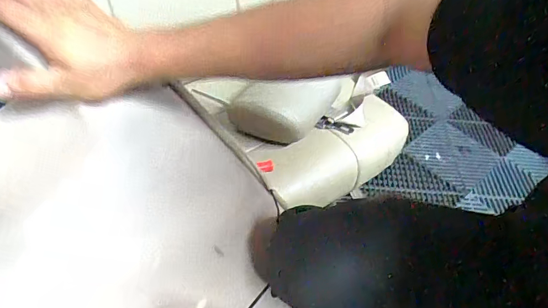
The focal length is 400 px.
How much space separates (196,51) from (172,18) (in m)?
1.023

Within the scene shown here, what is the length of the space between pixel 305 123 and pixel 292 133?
3.5cm

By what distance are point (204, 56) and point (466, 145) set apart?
2.987 feet

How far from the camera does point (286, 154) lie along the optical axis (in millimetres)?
861

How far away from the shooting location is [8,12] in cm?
33.0

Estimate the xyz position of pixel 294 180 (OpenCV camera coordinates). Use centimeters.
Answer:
(4.4, 5.7, 85.2)

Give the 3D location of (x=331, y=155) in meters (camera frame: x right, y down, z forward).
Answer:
(0.123, 0.004, 0.861)

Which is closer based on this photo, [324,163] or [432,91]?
[324,163]

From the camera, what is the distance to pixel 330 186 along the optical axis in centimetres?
89.0

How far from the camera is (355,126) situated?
0.892 meters

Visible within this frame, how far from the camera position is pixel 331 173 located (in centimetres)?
86.8

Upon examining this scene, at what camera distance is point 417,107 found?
116.9 centimetres

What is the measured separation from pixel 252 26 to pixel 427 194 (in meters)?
0.751

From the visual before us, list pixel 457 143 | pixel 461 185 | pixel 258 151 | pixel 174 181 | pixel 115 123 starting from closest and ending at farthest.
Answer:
pixel 115 123
pixel 174 181
pixel 258 151
pixel 461 185
pixel 457 143

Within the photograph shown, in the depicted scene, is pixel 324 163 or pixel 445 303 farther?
pixel 324 163

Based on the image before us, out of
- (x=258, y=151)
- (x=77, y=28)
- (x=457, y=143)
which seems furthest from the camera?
(x=457, y=143)

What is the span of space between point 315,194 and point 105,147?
564 mm

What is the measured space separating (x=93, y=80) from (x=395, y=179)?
2.680ft

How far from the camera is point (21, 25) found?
33.6cm

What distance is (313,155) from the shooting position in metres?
0.860

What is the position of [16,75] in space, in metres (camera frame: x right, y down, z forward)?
(-0.212, -0.065, 0.330)

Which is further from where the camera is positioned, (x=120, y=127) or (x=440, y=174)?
(x=440, y=174)

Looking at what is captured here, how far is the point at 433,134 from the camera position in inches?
43.71
